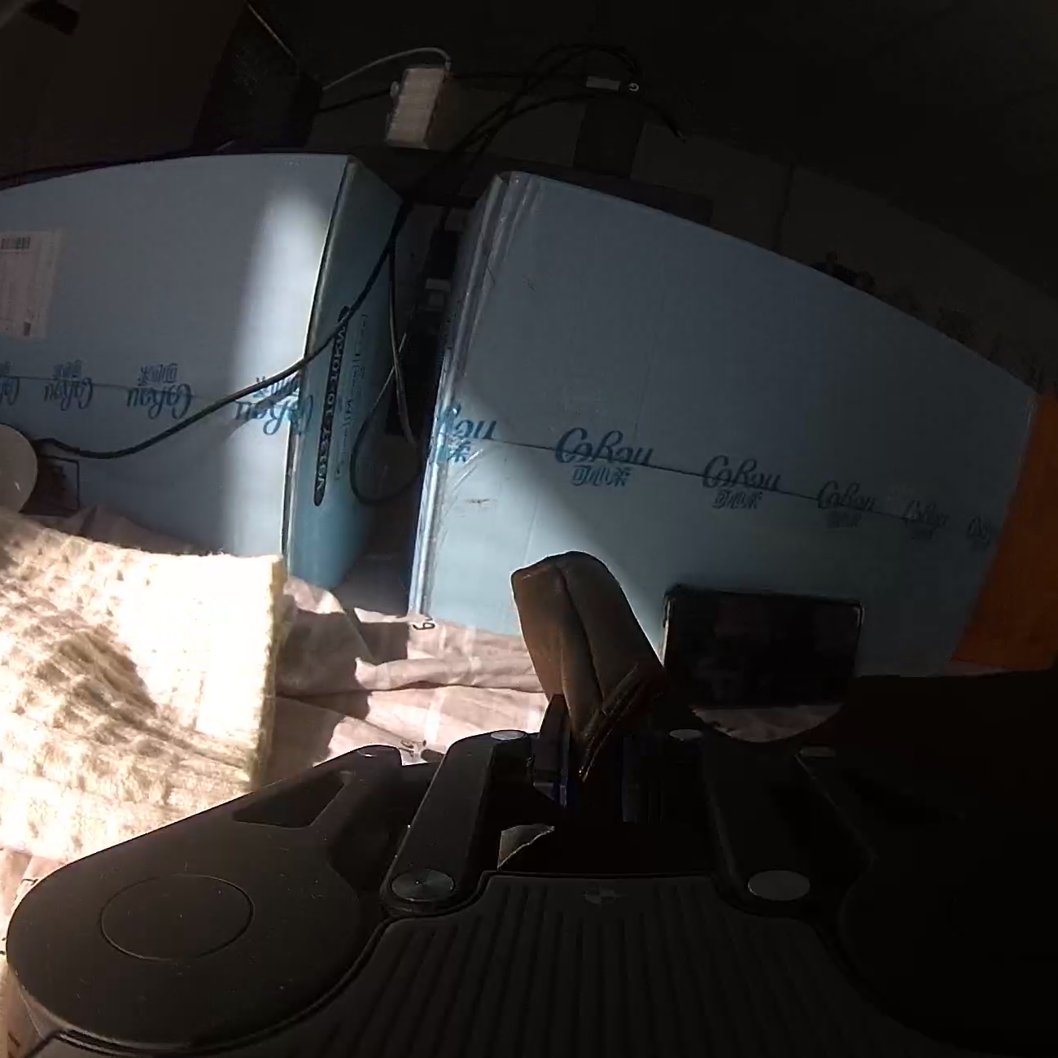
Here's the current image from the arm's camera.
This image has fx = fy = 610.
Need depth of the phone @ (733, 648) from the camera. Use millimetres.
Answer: Somewhere near 359 millimetres.
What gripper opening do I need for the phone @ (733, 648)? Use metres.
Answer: I'd say 0.072 metres.
